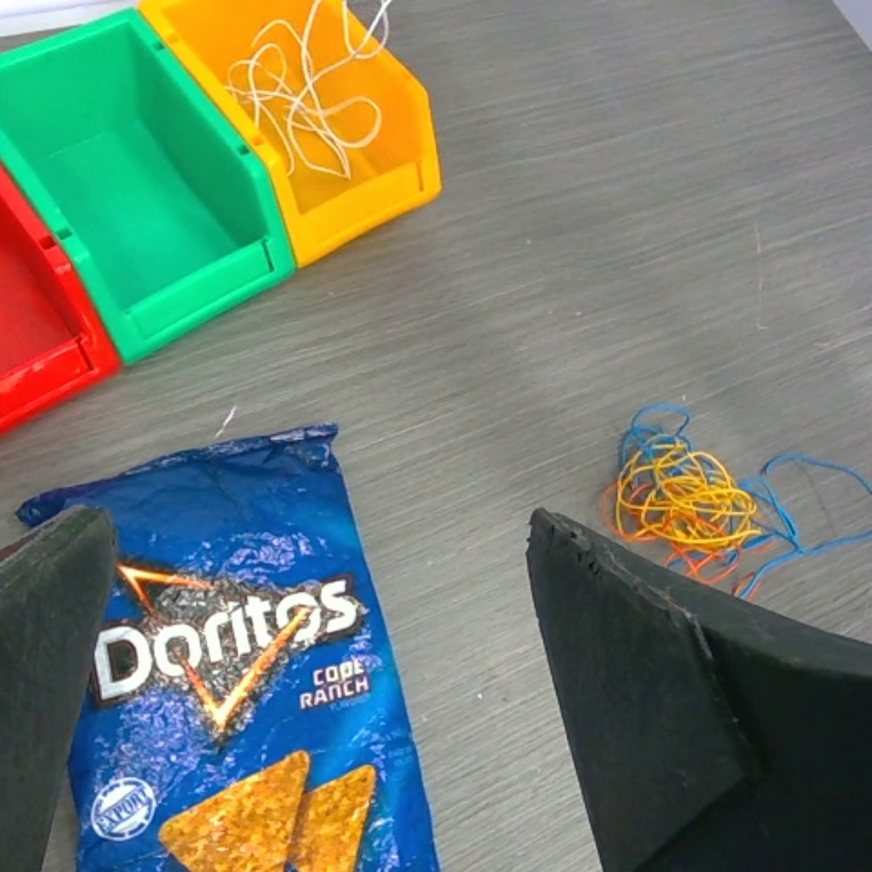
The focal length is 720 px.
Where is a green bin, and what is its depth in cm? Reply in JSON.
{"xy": [135, 168], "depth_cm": 47.3}
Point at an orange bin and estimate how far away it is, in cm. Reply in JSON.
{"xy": [211, 35], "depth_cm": 47.2}
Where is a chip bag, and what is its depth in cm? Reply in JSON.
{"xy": [244, 745], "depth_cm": 34.5}
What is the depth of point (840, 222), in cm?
56.5
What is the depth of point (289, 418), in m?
0.43
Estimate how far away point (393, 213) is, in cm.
46.5
